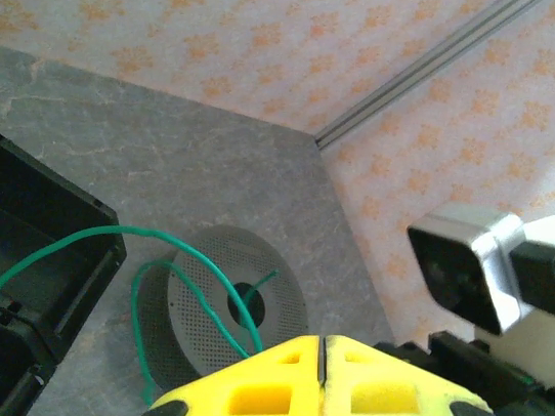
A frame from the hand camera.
What is the remaining forward travel for the fingers to reach the grey perforated spool located at (247, 258) in cm? Roughly is fine. Say it as you would aloud.
Answer: Thirty-five centimetres.
How far do I shift left or right to line up with the grey perforated spool located at (247, 258) in cm? Roughly is fine. Say it as you would aloud.
Answer: Ten centimetres left.
